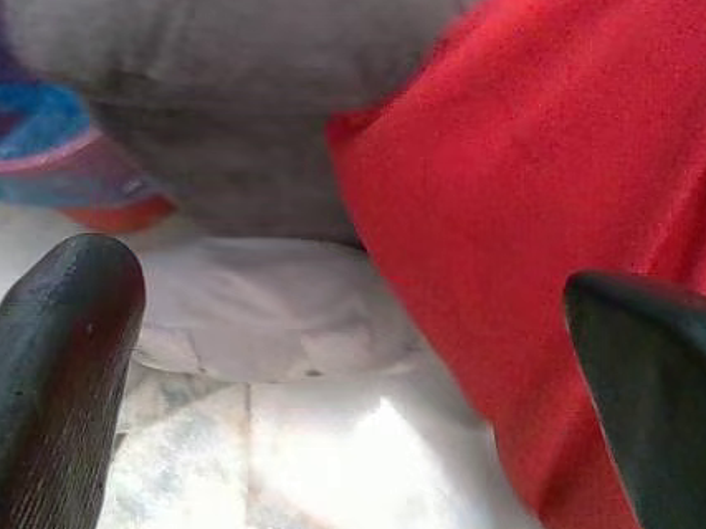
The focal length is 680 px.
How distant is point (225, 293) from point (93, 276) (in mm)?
535

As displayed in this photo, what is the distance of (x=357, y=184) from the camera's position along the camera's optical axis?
401 mm

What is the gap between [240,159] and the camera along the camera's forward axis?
18.11 inches

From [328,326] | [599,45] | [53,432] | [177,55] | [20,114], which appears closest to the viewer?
[53,432]

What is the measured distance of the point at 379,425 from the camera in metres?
0.767

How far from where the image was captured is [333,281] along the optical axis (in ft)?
2.034

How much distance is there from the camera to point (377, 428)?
0.765 m

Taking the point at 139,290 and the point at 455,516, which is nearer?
the point at 139,290

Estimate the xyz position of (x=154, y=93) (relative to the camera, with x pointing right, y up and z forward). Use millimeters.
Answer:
(-100, 86, 329)

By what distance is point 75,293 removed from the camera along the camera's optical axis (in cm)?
7.9

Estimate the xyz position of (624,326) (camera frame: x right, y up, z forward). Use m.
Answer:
(0.034, -0.008, 0.088)

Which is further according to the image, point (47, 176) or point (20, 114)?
point (20, 114)

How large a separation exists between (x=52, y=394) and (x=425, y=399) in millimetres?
730

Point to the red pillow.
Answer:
(615, 185)

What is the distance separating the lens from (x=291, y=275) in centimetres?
61.3

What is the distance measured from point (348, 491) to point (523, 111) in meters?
0.556

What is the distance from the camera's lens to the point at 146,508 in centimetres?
75.7

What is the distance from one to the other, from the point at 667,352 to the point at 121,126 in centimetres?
39.4
